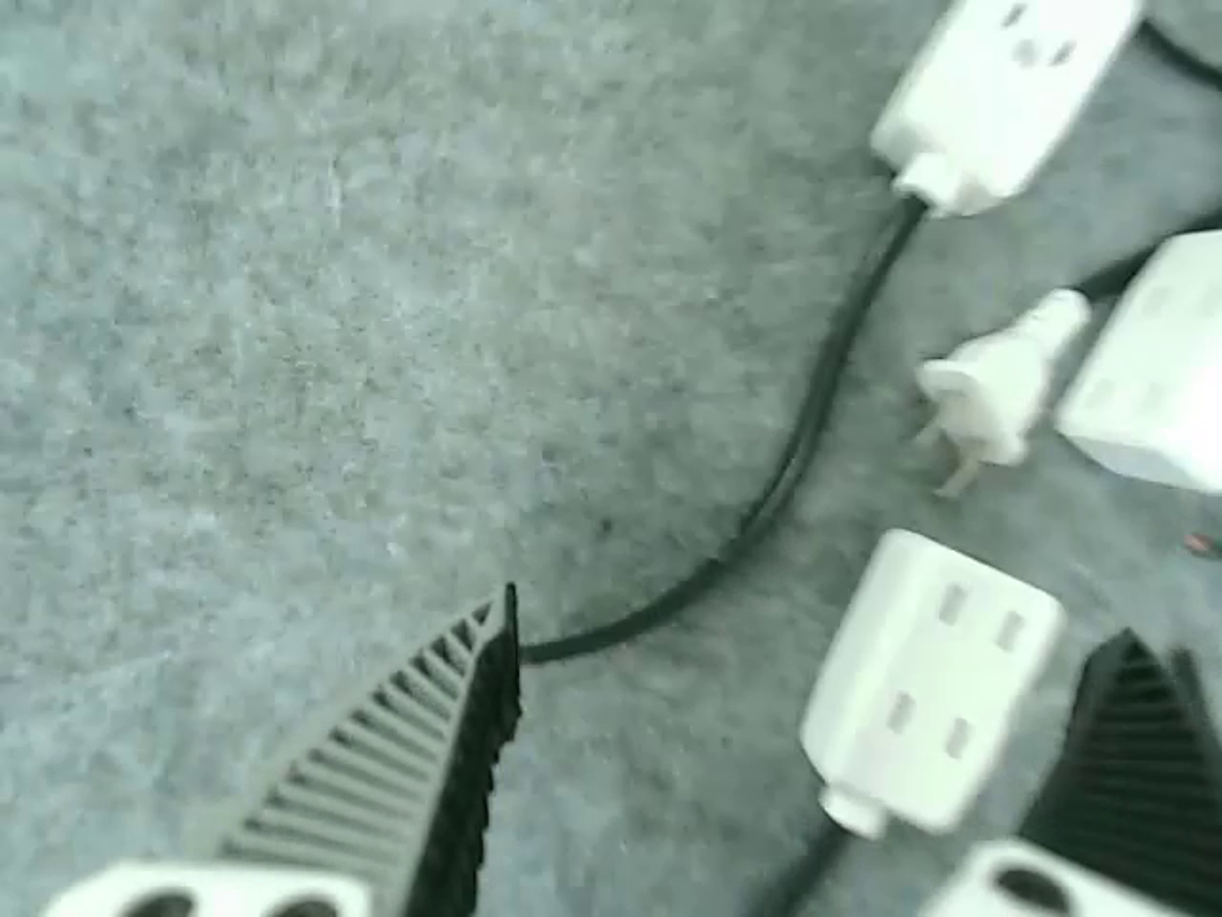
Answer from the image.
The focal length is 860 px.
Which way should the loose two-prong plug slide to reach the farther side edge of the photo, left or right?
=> Left
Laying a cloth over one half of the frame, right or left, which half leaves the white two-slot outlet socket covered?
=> Right
